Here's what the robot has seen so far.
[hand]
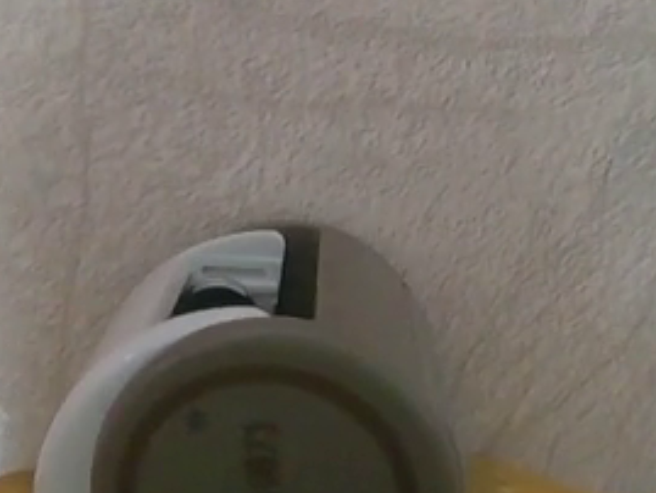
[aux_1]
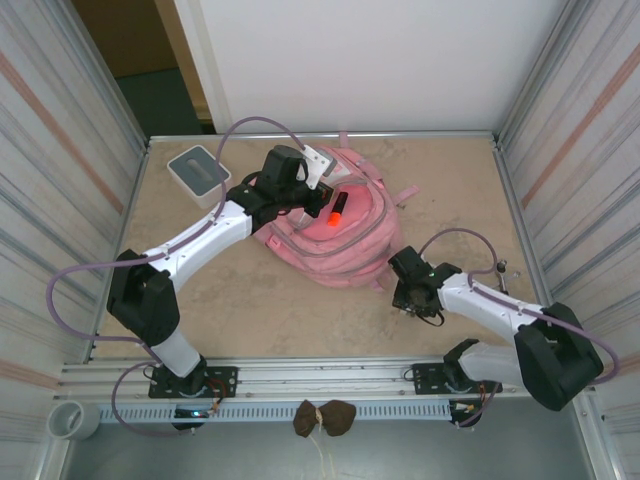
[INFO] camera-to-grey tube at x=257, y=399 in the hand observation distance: 68 mm
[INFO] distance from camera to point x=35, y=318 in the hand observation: 96 mm
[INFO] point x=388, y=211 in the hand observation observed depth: 92 mm
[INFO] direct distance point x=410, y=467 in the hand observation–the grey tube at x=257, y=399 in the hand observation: 12 mm
